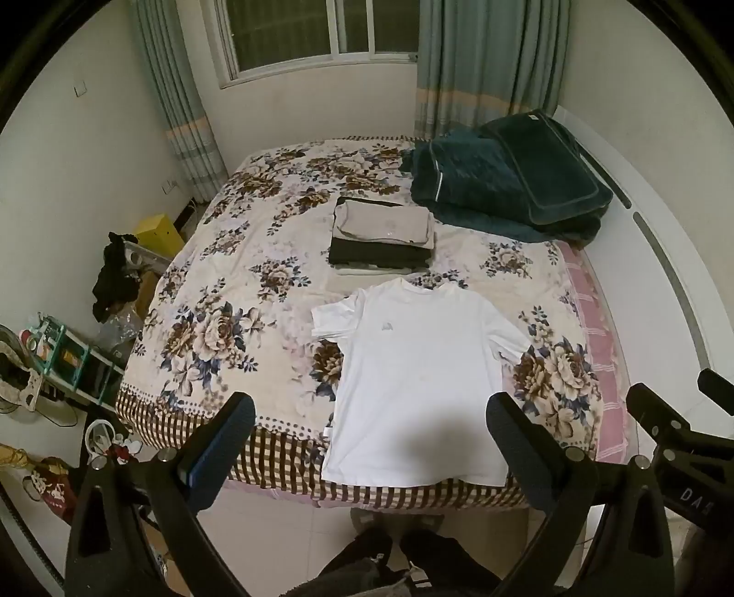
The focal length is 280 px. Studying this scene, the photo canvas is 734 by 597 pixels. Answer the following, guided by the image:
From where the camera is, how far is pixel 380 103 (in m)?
1.40

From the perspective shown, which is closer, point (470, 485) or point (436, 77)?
point (470, 485)

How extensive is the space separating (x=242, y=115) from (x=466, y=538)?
8.615 feet

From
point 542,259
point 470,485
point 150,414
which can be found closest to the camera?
point 470,485

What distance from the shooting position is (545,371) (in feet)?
2.23

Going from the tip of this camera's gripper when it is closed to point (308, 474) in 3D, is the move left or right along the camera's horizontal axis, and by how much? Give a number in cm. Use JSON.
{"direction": "left", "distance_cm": 14.4}

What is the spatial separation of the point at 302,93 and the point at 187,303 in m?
1.44

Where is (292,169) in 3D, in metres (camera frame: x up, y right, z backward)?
(0.708, -0.379, -1.284)

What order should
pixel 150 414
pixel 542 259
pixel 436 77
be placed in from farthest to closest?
pixel 436 77, pixel 542 259, pixel 150 414

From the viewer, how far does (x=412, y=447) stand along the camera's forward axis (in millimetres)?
597

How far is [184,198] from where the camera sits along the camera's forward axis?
1807 mm

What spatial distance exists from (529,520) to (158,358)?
158.0 centimetres

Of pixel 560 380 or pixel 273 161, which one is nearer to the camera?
pixel 560 380

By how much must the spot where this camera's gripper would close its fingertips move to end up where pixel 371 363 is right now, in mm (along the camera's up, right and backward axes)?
(-111, 13, -595)

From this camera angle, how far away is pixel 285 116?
1.49m

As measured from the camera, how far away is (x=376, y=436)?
620mm

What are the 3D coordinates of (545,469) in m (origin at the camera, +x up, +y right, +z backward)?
(-0.049, 0.054, -0.062)

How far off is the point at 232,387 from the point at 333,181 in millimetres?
970

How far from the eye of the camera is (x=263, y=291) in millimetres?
882

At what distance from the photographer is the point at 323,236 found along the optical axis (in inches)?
39.71

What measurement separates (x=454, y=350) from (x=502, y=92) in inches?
60.30

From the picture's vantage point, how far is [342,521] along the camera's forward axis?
84.2 centimetres

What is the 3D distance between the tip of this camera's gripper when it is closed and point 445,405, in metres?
0.59

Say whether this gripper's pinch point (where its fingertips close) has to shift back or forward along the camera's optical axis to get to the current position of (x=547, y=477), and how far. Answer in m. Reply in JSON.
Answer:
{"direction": "back", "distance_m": 0.071}

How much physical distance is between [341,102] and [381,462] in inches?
72.47

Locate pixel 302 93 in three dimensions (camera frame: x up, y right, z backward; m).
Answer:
(1.343, -0.401, -1.360)
